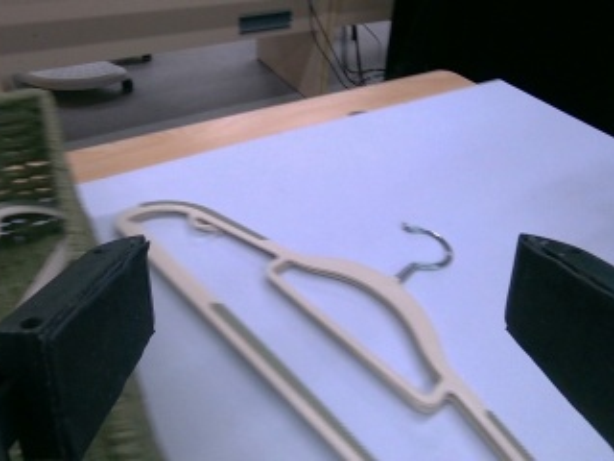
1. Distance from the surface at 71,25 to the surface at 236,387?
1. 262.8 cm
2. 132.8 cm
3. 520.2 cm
2
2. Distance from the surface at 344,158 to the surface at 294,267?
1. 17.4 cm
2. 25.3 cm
1
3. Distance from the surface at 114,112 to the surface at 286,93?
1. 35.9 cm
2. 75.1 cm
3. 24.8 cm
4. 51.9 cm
2
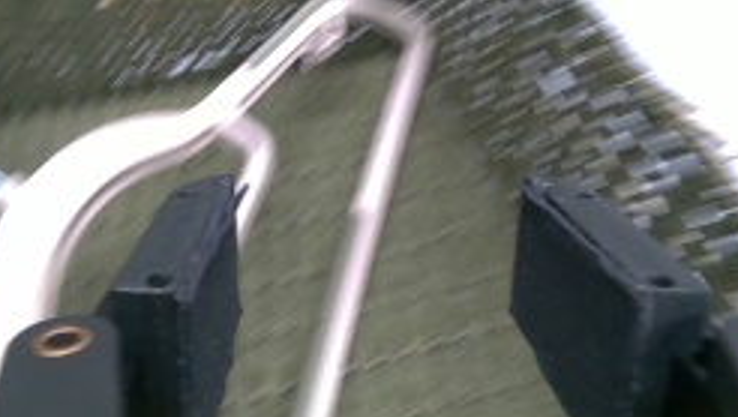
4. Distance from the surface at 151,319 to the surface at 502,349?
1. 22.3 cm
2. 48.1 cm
1
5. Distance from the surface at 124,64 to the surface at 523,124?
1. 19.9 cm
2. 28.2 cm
1
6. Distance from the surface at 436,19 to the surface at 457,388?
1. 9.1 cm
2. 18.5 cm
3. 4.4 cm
2
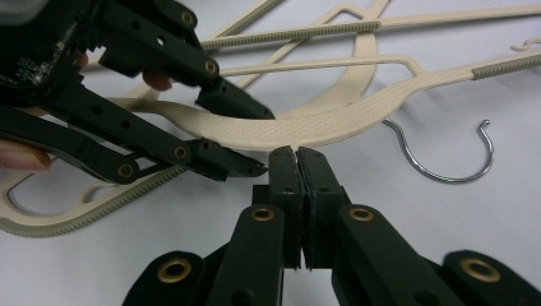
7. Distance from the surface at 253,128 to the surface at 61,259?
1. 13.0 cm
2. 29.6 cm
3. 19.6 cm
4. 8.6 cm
1
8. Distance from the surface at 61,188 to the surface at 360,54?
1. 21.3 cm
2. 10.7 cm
1
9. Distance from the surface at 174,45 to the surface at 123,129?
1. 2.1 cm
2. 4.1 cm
2
